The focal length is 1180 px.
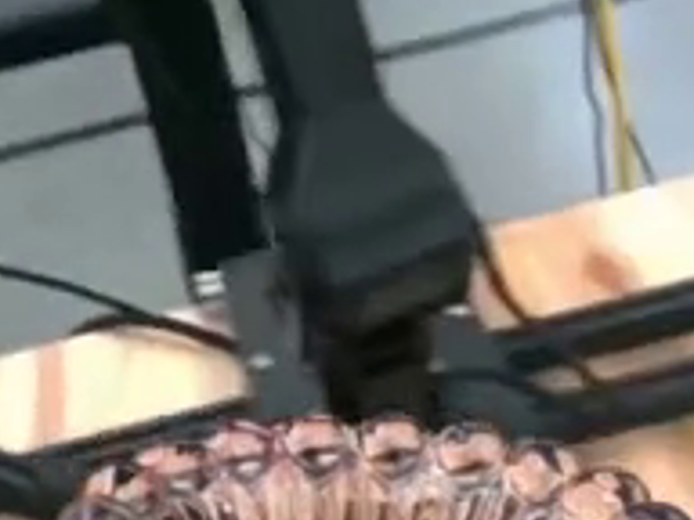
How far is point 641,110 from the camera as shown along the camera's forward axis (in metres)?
2.431

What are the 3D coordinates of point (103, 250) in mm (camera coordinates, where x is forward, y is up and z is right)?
(2332, 16, -495)

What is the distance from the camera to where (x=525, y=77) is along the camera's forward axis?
8.527 feet

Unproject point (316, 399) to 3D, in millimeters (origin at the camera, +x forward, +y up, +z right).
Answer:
(573, -69, -17)

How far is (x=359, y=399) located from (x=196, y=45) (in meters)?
0.548

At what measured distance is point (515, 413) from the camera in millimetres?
558

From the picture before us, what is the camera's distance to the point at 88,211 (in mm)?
2457

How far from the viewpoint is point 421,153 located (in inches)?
18.92

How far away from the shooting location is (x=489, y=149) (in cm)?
238.9

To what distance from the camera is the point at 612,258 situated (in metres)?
0.675

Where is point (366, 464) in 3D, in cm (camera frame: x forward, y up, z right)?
(9.1, -1.6, 0.1)

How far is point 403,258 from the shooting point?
0.480 m

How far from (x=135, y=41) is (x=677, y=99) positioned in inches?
65.86

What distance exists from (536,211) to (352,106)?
1.766 metres

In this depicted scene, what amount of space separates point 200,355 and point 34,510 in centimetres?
16.9

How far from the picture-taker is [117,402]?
640 mm
